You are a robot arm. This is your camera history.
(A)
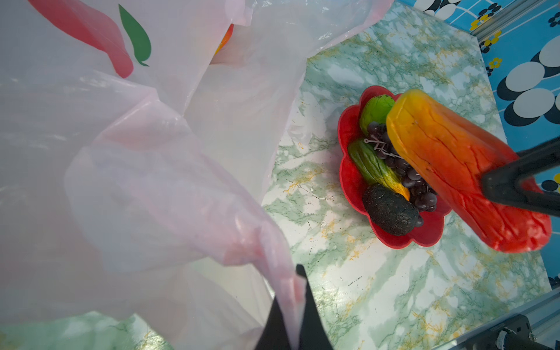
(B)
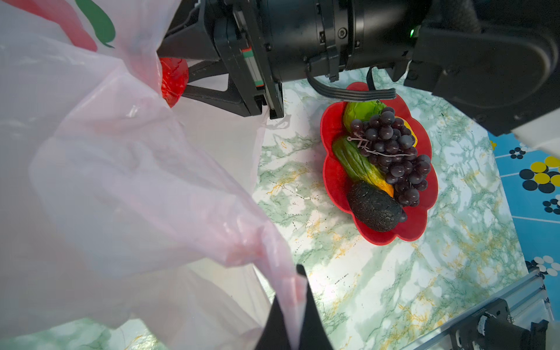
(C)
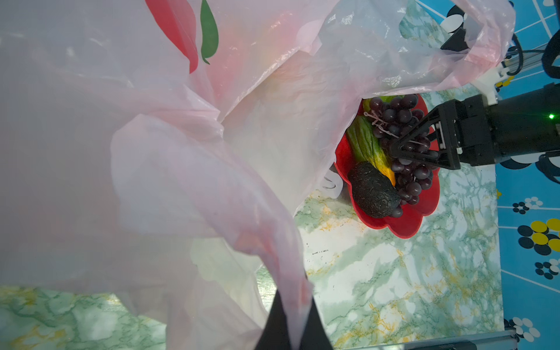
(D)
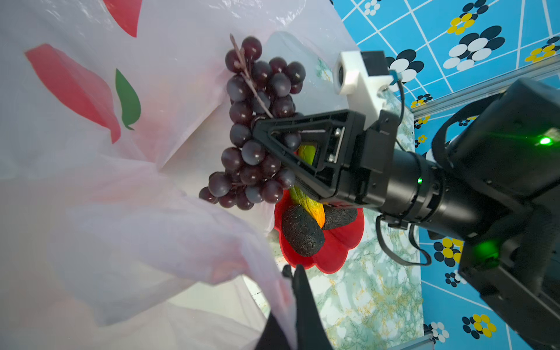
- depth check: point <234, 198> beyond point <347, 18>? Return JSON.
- {"result": false}
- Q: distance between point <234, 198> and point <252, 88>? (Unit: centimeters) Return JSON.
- {"result_cm": 8.9}
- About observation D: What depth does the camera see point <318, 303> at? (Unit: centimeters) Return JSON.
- {"result_cm": 37.3}
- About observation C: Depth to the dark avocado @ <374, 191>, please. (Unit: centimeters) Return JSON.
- {"result_cm": 26.8}
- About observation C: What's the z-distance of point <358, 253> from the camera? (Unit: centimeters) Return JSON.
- {"result_cm": 31.9}
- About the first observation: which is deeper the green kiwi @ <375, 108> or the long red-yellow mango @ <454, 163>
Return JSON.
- {"result": "green kiwi"}
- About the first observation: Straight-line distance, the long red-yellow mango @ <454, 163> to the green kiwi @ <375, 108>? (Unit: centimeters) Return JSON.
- {"result_cm": 19.9}
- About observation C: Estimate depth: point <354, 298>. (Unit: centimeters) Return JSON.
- {"result_cm": 30.4}
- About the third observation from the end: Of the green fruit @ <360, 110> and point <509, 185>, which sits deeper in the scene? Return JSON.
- {"result": "point <509, 185>"}
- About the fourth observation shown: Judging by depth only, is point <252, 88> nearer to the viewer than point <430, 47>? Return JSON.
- {"result": true}
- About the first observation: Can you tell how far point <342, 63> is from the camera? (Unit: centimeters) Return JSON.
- {"result_cm": 38.9}
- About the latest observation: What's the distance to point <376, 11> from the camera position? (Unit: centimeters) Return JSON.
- {"result_cm": 50.9}
